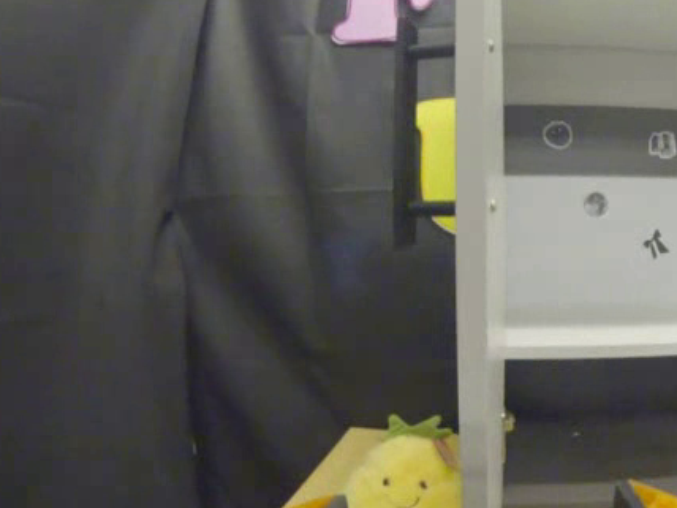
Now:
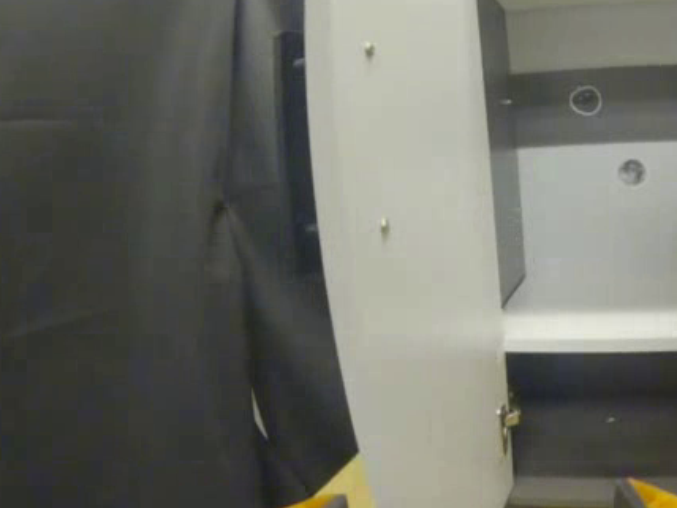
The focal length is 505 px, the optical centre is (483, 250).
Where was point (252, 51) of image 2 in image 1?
[217, 57]
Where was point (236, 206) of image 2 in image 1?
[183, 215]
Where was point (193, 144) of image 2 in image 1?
[149, 146]
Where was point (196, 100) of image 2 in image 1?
[157, 101]
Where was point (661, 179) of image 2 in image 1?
[622, 211]
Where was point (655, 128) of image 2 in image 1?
[619, 165]
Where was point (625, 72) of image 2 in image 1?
[596, 109]
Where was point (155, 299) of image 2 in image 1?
[98, 306]
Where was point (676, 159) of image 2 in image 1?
[635, 193]
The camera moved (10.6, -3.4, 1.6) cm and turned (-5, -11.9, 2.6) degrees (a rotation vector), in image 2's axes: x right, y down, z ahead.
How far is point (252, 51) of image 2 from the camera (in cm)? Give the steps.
In image 1: (217, 57)
Lens distortion: too large to triangulate
Depth ≈ 92.6 cm
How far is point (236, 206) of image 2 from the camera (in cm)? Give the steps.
In image 1: (183, 215)
Lens distortion: too large to triangulate
Depth ≈ 96.4 cm
